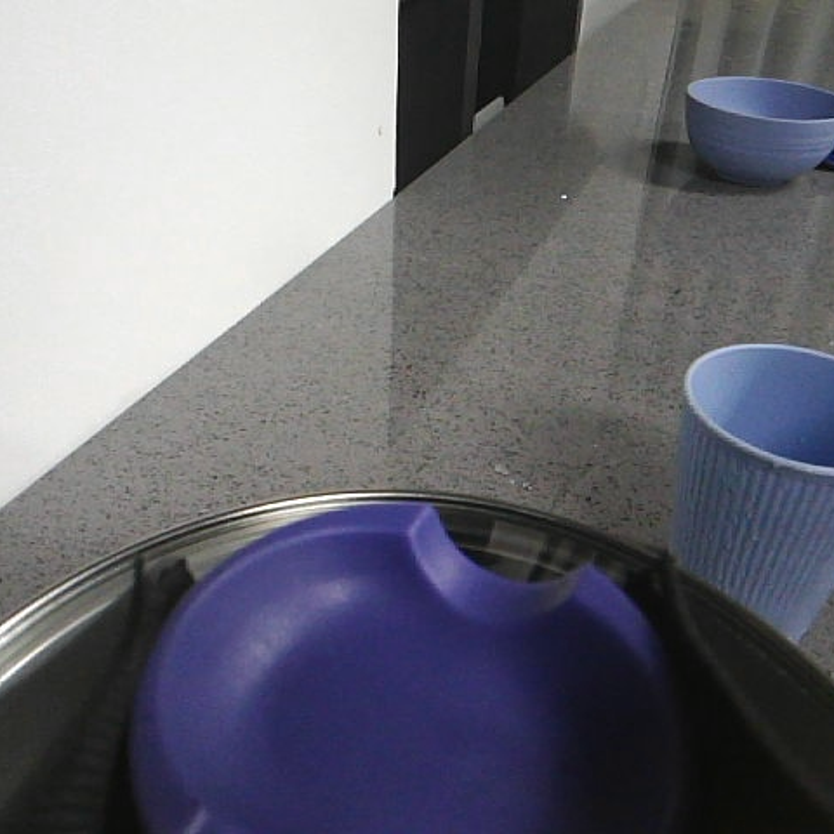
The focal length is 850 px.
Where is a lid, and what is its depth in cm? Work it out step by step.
Pixel: (351, 681)
Opposite edges: (148, 668), (664, 668)
Apparent size = 664 - 148 = 516 px
Real size: about 5.2 cm
Depth = focal length * real size / apparent size = 850 * 5.2 / 516 = 8.6 cm
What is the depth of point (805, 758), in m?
0.070
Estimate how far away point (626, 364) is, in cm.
53.8
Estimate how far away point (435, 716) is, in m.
0.088
